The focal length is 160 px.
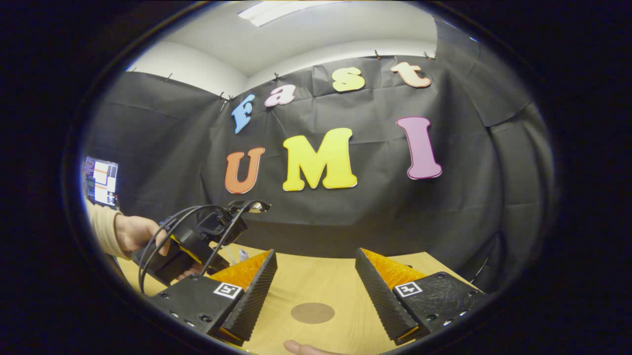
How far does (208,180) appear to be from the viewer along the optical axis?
880 mm

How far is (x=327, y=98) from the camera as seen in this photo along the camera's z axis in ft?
2.669

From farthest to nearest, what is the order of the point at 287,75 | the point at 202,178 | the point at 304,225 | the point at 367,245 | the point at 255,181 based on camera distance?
the point at 287,75 → the point at 202,178 → the point at 255,181 → the point at 304,225 → the point at 367,245

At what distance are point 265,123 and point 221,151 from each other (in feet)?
1.292

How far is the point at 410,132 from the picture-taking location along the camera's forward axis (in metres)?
0.542

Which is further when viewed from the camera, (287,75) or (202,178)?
(287,75)

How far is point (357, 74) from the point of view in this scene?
30.65 inches

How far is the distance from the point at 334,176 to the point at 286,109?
61.1 centimetres

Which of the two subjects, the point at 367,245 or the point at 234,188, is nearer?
the point at 367,245

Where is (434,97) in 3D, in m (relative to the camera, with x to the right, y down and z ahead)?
(0.576, -0.473, 0.505)

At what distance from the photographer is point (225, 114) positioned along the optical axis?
3.762 ft

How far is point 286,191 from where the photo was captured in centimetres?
70.0

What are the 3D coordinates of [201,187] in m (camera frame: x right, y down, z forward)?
(-0.794, 0.041, 0.873)

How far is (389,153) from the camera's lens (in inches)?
22.78

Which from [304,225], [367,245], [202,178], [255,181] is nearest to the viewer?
[367,245]

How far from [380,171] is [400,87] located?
59.0 cm

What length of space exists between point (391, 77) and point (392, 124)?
1.460 ft

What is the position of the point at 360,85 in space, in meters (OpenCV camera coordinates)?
(0.250, -0.645, 0.749)

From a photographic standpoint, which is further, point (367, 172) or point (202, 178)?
point (202, 178)

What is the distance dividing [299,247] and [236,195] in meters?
0.464

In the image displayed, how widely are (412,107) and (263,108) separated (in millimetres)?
965

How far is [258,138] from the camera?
2.888ft

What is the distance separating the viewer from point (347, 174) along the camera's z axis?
0.628 metres
